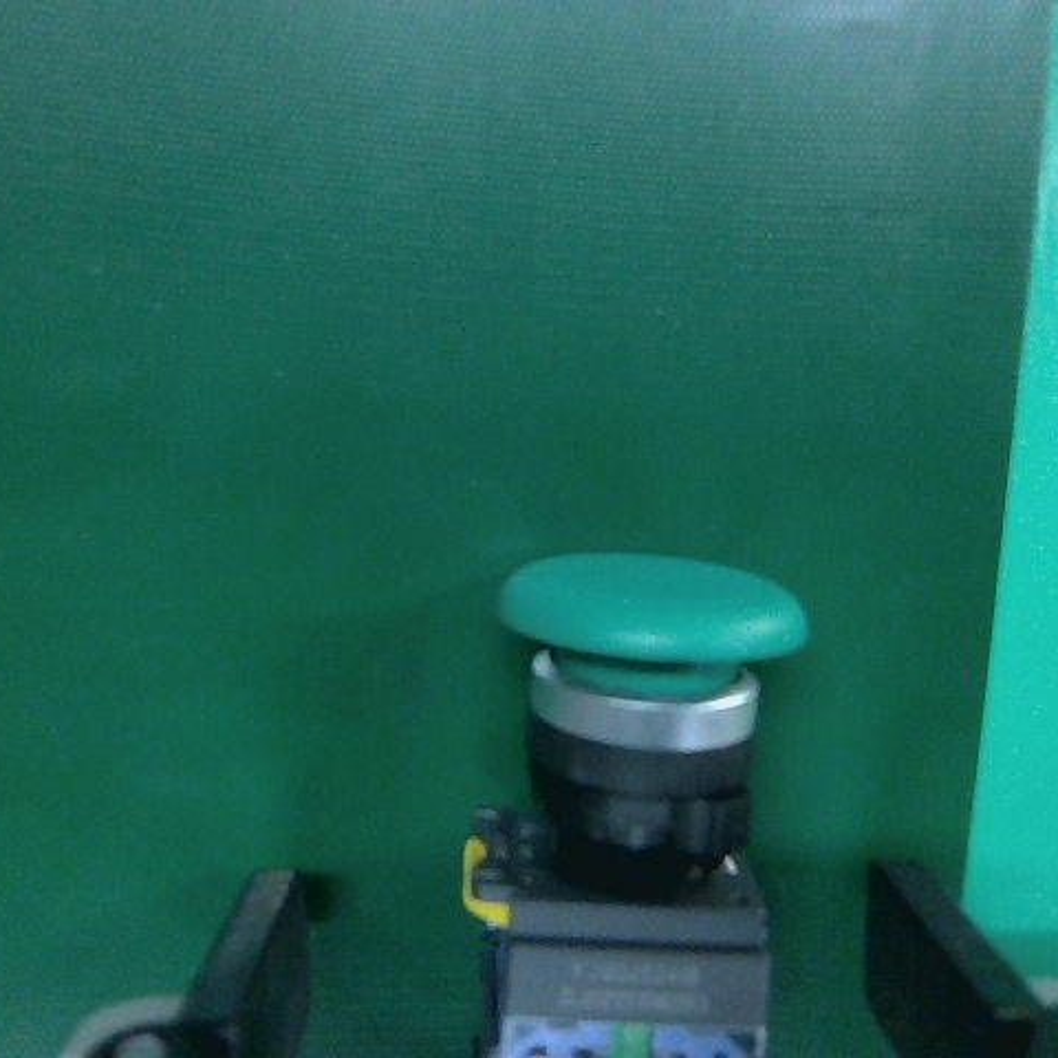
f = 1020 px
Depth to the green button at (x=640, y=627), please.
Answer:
Around 125mm
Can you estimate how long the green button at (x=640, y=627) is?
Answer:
Around 40mm
